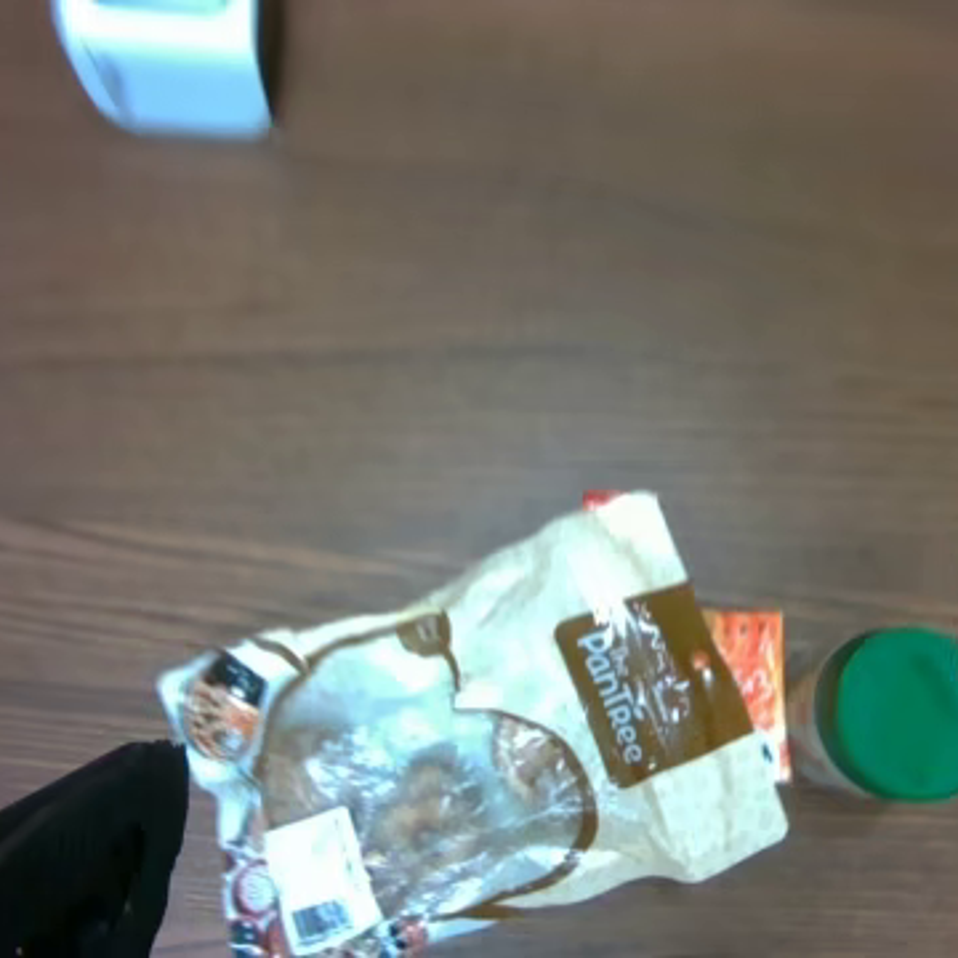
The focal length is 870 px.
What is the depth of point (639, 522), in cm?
37.9
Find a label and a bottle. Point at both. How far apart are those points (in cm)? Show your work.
Label: pixel (312, 866), depth ≈ 33.7 cm
Bottle: pixel (906, 717), depth ≈ 32.8 cm
Difference across the image ≈ 23.7 cm
Depth difference = 33.7 − 32.8 = 0.9 cm
Straight-line distance = √(difference across the image² + depth difference²) = √(23.7² + 0.9²) = 23.7 cm
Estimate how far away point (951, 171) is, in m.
0.501
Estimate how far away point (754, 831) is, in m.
0.346
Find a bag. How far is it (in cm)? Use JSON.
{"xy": [477, 759], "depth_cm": 34.5}
